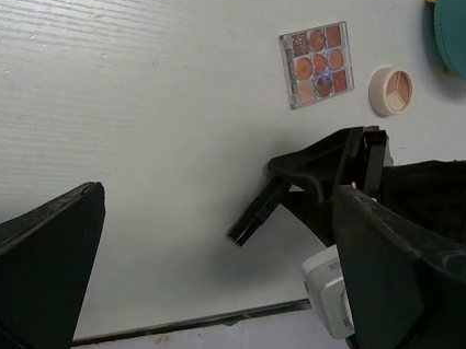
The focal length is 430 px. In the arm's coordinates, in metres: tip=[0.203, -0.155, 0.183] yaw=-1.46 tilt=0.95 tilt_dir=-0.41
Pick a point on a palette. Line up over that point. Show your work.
Palette: at (314, 53)
Spot straight below the gripper: (79, 148)
Error right in the image ≈ 0.205 m
Error up in the image ≈ 0.076 m
Image right, in the arm's axes = (cos(yaw), sin(yaw)) = (cos(-1.46), sin(-1.46)) = (0.111, -0.994)
Image up, in the arm's axes = (-sin(yaw), cos(yaw)) = (0.994, 0.111)
Move = error right × image right + error up × image up = 0.205 × (0.111, -0.994) + 0.076 × (0.994, 0.111) = (0.098, -0.195) m
New position = tip + move = (0.203, -0.155) + (0.098, -0.195) = (0.301, -0.350) m
Length of the move = √(0.098² + (-0.195)²) = 0.218 m
Lined up before moving (within 0.02 m)? 0.218 ≥ 0.02, so no
